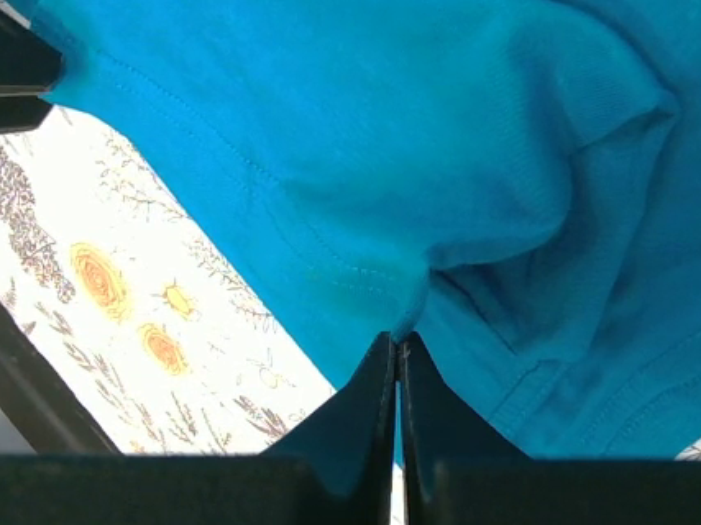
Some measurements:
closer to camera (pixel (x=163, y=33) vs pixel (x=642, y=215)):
pixel (x=642, y=215)
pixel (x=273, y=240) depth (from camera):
19.9 cm
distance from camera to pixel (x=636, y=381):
15.0 cm
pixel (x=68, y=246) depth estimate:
29.8 cm
